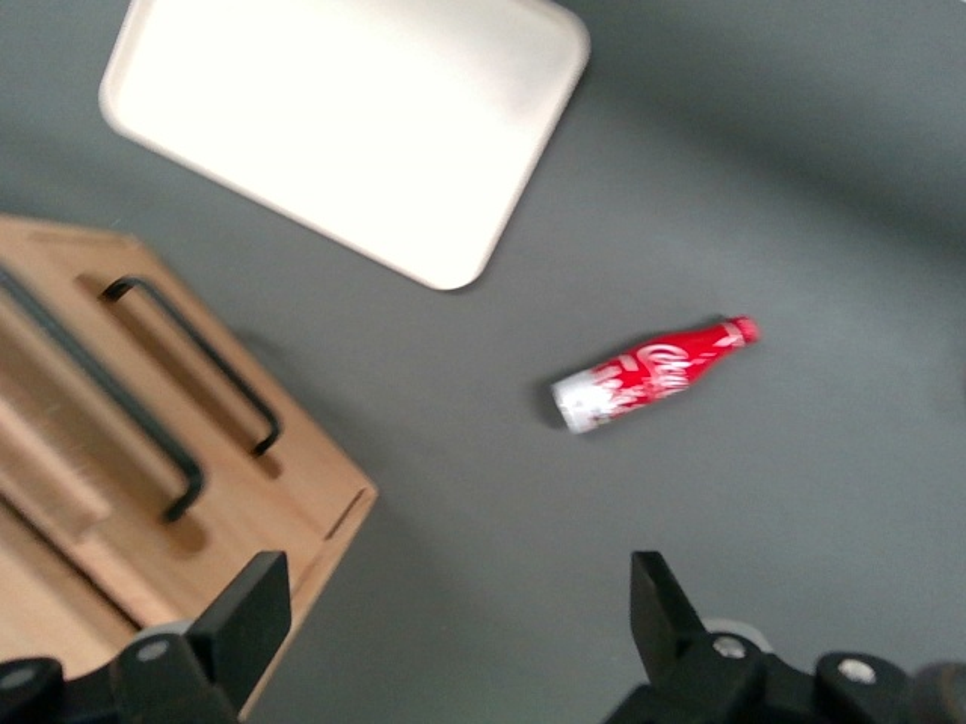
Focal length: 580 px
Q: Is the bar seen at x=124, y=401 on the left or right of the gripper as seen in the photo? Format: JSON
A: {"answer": "left"}
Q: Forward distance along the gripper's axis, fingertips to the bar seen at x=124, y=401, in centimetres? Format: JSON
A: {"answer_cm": 15.6}
